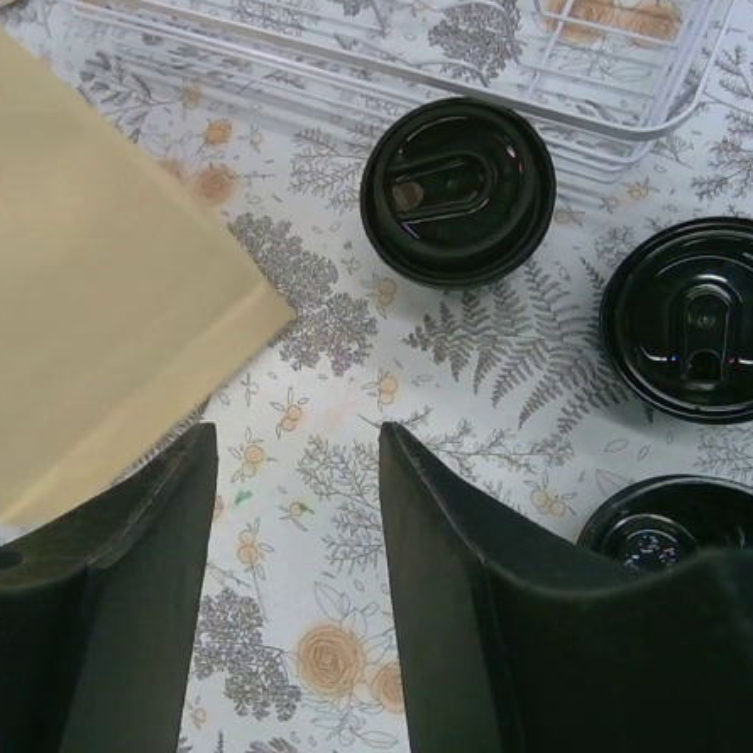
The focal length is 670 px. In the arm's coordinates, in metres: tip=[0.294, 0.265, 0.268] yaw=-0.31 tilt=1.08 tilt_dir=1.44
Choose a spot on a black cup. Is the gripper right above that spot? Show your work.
Black cup: at (660, 520)
Where the gripper would land: (436, 463)
Gap right in the picture ≈ 0.113 m
Gap up in the picture ≈ -0.028 m
Picture right, in the arm's axes = (cos(yaw), sin(yaw)) = (cos(-0.31), sin(-0.31)) = (0.952, -0.305)
Picture up, in the arm's axes = (-sin(yaw), cos(yaw)) = (0.305, 0.952)
Move = gap right × picture right + gap up × picture up = 0.113 × (0.952, -0.305) + (-0.028) × (0.305, 0.952) = (0.099, -0.061) m
Target = tip + move = (0.294, 0.265) + (0.099, -0.061) = (0.393, 0.204) m
Distance to move = √(0.099² + (-0.061)²) = 0.116 m
Lined up (within 0.02 m)? 0.116 ≥ 0.02, so no
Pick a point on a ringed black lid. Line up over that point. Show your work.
Ringed black lid: at (720, 312)
Where the gripper would land: (436, 463)
Gap right in the picture ≈ 0.137 m
Gap up in the picture ≈ 0.066 m
Picture right, in the arm's axes = (cos(yaw), sin(yaw)) = (cos(-0.31), sin(-0.31)) = (0.952, -0.305)
Picture up, in the arm's axes = (-sin(yaw), cos(yaw)) = (0.305, 0.952)
Move = gap right × picture right + gap up × picture up = 0.137 × (0.952, -0.305) + 0.066 × (0.305, 0.952) = (0.151, 0.021) m
Target = tip + move = (0.294, 0.265) + (0.151, 0.021) = (0.445, 0.286) m
Distance to move = √(0.151² + 0.021²) = 0.152 m
Lined up before moving (within 0.02 m)? 0.152 ≥ 0.02, so no
